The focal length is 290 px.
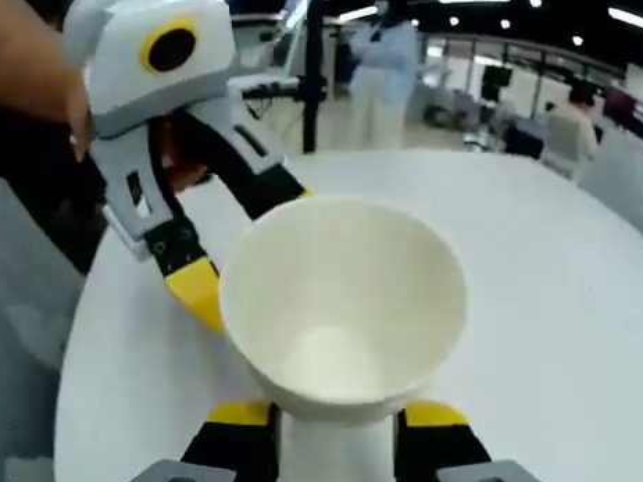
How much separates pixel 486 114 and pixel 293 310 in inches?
216.03

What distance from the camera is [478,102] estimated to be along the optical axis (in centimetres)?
426.0

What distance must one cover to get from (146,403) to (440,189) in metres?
0.498

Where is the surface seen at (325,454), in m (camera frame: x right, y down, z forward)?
(0.001, 0.123, 0.138)

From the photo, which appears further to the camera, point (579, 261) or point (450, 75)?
point (450, 75)

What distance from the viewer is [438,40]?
4242mm

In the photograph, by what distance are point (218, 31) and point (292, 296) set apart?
0.416ft

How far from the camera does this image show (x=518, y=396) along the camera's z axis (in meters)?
0.162

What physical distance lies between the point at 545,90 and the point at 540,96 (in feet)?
0.484

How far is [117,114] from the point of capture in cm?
10.4

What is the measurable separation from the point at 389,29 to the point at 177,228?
2.057 m

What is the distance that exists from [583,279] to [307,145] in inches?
25.64

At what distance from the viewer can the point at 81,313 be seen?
211mm

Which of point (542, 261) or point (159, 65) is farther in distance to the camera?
point (542, 261)

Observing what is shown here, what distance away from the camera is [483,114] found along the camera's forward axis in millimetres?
4271

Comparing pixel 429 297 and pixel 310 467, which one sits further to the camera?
pixel 310 467

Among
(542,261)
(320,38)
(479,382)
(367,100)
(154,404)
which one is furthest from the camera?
(367,100)

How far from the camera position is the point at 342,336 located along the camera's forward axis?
10.9cm

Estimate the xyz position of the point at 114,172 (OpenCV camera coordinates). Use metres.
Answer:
(-0.100, -0.035, 0.114)

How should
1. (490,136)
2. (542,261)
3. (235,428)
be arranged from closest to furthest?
1. (235,428)
2. (542,261)
3. (490,136)

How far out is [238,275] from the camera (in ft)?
0.294

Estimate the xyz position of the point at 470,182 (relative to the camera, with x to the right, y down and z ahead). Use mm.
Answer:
(291, -121, 524)

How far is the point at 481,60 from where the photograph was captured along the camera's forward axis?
397.0 cm
